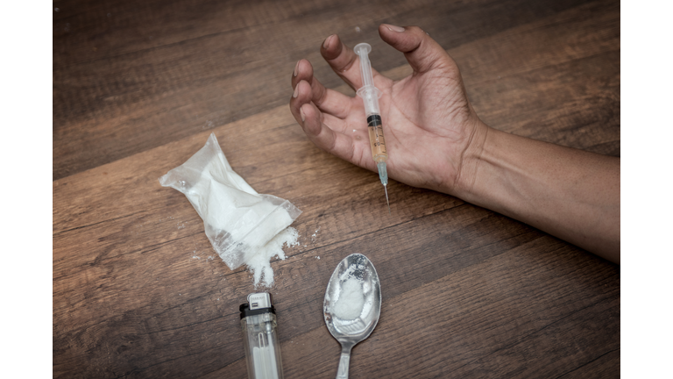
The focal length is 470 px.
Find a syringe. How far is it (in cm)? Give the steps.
Position in the image: (372, 113)
Endpoints: (362, 43), (388, 211)
Apparent size = √((388 - 362)² + (211 - 43)²) = 170 px
Real size ≈ 12.9 cm
Distance = focal length · real size / apparent size = 470 · 12.9 / 170 = 35.7 cm
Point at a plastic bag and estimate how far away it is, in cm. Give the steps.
Position in the image: (229, 205)
Endpoints: (187, 161), (269, 240)
Apparent size = √((269 - 187)² + (240 - 161)²) = 114 px
Real size ≈ 8.0 cm
Distance = focal length · real size / apparent size = 470 · 8.0 / 114 = 33.0 cm
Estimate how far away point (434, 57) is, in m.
0.34
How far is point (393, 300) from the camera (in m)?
0.32
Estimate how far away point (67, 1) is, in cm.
41.6
